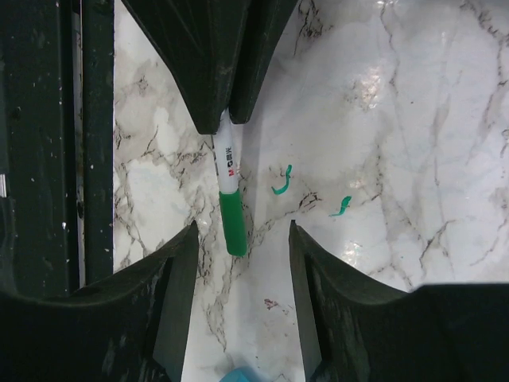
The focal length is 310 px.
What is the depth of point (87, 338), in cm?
5.2
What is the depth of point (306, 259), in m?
0.099
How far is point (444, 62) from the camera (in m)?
0.150
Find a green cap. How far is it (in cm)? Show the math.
Location: (231, 202)
Edge pixels: (222, 225), (244, 222)
Span in the image = √((244 − 222)² + (225 − 222)²) = 22 px
True span ≈ 1.1 cm
Distance = focal length × true span ÷ span in the image = 310 × 1.1 ÷ 22 = 15.5 cm
